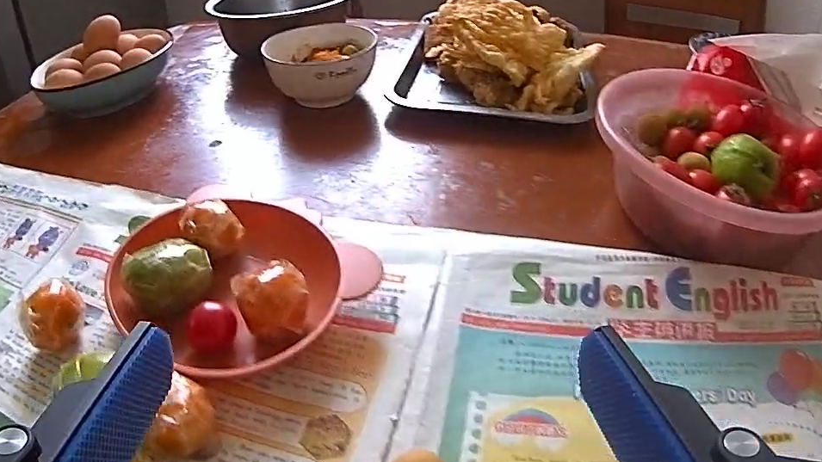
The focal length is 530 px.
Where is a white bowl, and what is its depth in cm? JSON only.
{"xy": [316, 84], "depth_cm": 48.1}
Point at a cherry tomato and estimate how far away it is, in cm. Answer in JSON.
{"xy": [210, 329], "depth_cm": 26.7}
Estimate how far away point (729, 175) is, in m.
0.278
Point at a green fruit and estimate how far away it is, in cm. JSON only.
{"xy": [167, 274], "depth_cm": 28.1}
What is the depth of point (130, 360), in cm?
9.4
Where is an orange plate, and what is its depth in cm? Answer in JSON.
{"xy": [277, 231], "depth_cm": 34.2}
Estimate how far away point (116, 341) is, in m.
0.286
